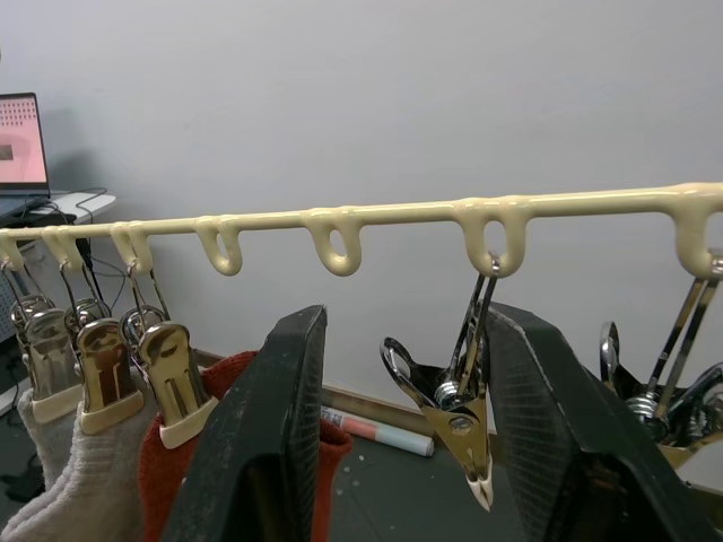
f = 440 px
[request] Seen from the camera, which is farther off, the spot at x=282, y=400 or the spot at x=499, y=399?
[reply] the spot at x=499, y=399
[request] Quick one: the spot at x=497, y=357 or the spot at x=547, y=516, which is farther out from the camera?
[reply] the spot at x=497, y=357
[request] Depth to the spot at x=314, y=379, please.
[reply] 81 millimetres
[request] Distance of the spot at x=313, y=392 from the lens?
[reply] 79 millimetres
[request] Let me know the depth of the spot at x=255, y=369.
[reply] 74 millimetres
